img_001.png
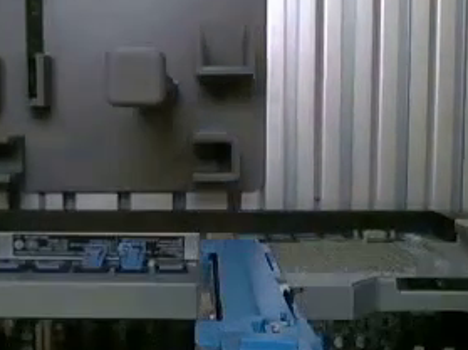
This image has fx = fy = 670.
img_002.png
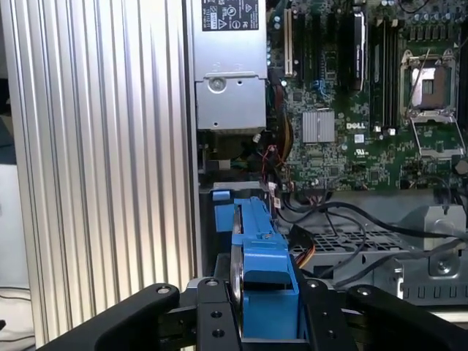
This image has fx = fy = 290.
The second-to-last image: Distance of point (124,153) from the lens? Approx. 18.2 inches.
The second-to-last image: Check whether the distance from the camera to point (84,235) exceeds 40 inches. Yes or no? No.
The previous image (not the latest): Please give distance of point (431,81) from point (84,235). Approx. 10.5 inches.
